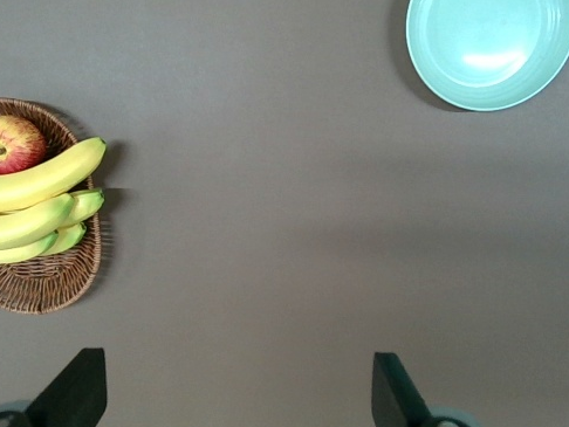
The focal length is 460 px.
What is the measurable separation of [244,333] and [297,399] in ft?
0.417

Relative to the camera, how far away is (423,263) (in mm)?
612

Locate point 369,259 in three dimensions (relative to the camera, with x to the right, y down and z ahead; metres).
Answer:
(0.112, 0.060, 0.609)

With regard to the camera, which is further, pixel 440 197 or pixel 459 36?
pixel 440 197

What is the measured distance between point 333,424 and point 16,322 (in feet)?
1.552

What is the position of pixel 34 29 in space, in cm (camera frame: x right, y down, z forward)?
(-30.6, -22.5, 53.7)

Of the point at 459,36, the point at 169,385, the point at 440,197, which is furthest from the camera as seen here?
the point at 169,385

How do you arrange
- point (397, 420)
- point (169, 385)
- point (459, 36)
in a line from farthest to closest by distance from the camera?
point (169, 385) → point (459, 36) → point (397, 420)

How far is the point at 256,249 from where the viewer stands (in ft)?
1.982

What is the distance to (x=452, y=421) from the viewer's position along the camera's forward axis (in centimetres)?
11.0

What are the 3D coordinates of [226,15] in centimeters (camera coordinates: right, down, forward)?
(-7.0, -23.8, 53.9)

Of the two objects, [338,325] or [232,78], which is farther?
[338,325]

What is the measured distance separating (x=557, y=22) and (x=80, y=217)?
23.93 inches

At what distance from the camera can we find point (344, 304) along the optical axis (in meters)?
0.623

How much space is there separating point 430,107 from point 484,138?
8.1cm

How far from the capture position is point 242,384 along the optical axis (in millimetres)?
648

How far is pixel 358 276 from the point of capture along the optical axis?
61.5 centimetres

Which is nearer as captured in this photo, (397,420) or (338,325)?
(397,420)

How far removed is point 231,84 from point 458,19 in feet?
0.929

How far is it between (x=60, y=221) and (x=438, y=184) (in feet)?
1.521

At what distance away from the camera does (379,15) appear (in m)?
0.543

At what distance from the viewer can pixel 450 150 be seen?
0.580 m

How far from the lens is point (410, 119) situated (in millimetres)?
571
